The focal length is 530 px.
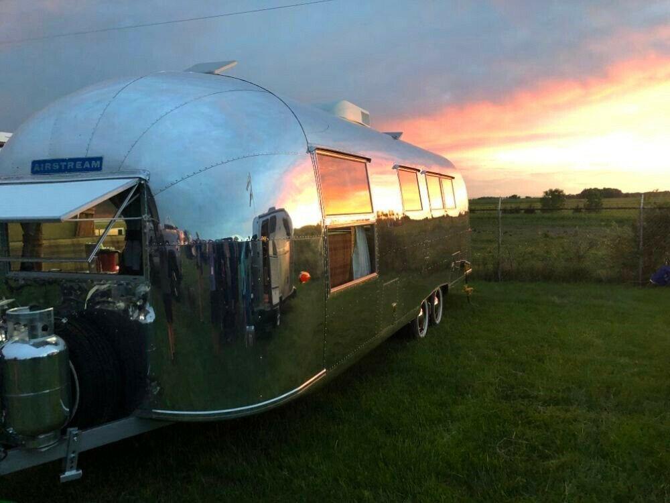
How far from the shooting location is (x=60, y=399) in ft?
9.63

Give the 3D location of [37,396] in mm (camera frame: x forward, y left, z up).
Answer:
(2836, 1602, -780)

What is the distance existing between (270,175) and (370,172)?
171 centimetres

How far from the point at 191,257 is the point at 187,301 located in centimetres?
27

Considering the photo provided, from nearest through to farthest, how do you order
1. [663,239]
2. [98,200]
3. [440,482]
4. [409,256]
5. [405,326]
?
[98,200]
[440,482]
[409,256]
[405,326]
[663,239]

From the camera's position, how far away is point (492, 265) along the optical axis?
13625 mm

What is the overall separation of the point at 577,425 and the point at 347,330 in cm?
213

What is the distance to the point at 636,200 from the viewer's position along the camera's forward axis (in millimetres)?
13508

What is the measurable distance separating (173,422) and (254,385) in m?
0.56

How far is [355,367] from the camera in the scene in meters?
6.05

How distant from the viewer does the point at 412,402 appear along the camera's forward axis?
4953 mm

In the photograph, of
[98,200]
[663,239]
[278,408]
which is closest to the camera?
[98,200]

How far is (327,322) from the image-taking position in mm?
4004

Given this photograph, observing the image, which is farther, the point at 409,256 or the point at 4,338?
the point at 409,256

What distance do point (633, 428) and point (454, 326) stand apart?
151 inches

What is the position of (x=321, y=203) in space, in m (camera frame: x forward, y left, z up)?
(3.89, 0.10, 0.35)

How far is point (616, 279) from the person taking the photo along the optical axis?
40.3 feet

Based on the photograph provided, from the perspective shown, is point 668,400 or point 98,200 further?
point 668,400

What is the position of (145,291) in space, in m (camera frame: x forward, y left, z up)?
(3.28, 1.18, -0.25)

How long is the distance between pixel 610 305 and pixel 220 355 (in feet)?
27.5

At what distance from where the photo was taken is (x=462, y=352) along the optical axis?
665 centimetres

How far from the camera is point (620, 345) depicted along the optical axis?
689 centimetres

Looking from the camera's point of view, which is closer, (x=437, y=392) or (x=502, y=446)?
(x=502, y=446)
